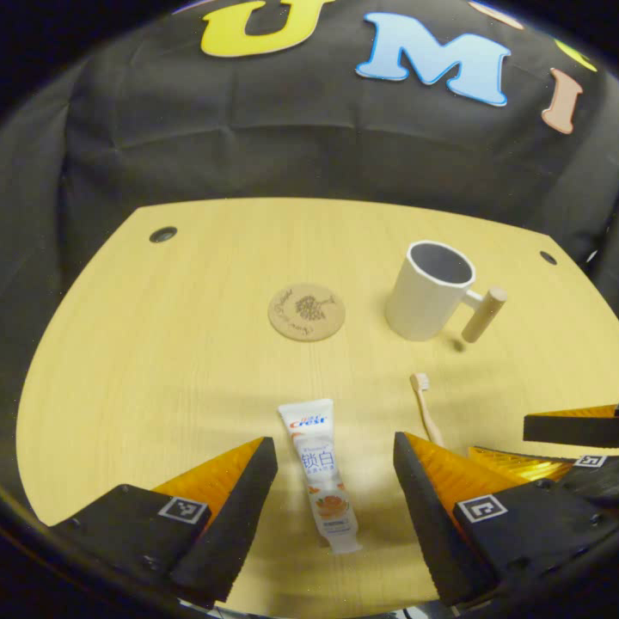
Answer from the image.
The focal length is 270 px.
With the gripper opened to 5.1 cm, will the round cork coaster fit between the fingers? No
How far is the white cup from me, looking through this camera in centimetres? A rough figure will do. Approximately 25 cm
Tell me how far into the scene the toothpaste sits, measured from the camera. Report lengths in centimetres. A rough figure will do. Approximately 23 cm
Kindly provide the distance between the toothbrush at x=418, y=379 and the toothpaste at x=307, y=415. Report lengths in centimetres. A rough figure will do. Approximately 12 cm
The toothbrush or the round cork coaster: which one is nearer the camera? The toothbrush
